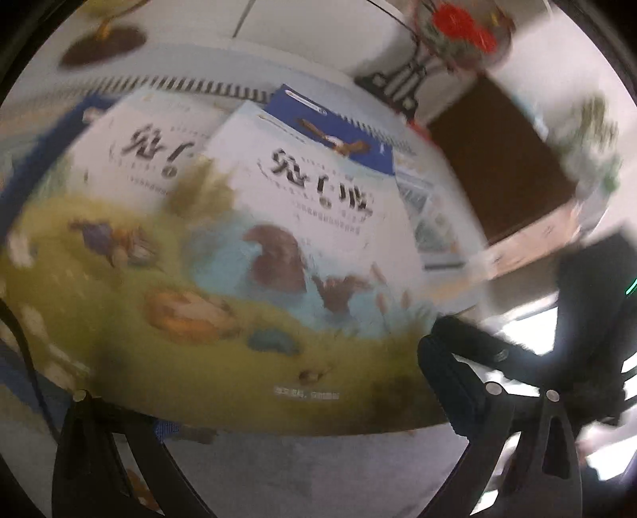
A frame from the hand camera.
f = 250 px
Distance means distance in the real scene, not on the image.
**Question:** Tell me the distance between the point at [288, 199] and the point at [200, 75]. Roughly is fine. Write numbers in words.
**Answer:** One hundred ninety-nine millimetres

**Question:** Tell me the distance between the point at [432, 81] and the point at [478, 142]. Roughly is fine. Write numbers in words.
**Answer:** One hundred eighty-three millimetres

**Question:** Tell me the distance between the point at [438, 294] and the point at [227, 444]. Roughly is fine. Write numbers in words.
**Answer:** Two hundred thirty-six millimetres

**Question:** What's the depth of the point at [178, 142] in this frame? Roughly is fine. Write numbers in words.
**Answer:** One hundred thirty-six millimetres

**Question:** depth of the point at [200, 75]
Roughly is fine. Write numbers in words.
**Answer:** One hundred eighty-six millimetres

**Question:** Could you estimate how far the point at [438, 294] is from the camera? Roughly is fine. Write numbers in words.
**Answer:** Two hundred thirty-eight millimetres

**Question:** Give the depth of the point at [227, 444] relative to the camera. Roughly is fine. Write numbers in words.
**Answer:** Ninety-eight millimetres

